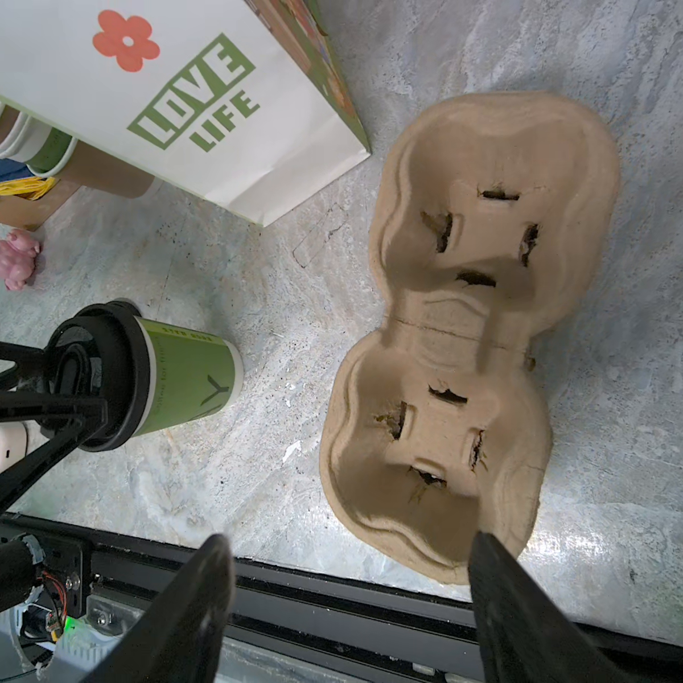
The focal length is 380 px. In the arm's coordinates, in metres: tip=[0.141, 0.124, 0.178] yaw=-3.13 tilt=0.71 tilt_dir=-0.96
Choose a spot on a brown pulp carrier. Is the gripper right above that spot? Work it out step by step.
Brown pulp carrier: pixel (482, 236)
Spot straight below the gripper: (451, 455)
Error right in the image ≈ 0.022 m
Error up in the image ≈ 0.114 m
Image right, in the arm's axes = (cos(yaw), sin(yaw)) = (cos(-3.13), sin(-3.13)) = (-1.000, -0.012)
Image up, in the arm's axes = (-sin(yaw), cos(yaw)) = (0.012, -1.000)
Move = error right × image right + error up × image up = 0.022 × (-1.000, -0.012) + 0.114 × (0.012, -1.000) = (-0.021, -0.114) m
Goal = tip + move = (0.141, 0.124) + (-0.021, -0.114) = (0.120, 0.010) m
Distance to move = √((-0.021)² + (-0.114)²) = 0.116 m
Lined up (within 0.02 m)? 0.116 ≥ 0.02, so no
